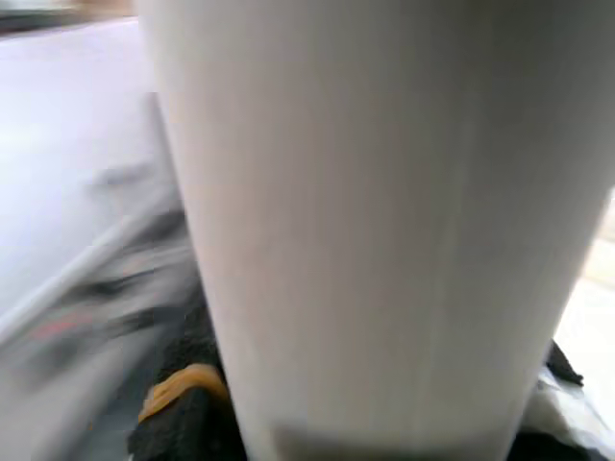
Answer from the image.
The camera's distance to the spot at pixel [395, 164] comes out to 4 centimetres.
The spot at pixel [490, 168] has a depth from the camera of 4 centimetres.
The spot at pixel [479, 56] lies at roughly 3 centimetres from the camera.
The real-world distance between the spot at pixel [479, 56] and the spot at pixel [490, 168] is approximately 1 centimetre.
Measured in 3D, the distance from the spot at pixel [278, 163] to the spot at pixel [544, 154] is 3 centimetres.
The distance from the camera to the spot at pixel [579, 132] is 4 centimetres.
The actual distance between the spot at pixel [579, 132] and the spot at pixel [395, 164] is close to 2 centimetres.
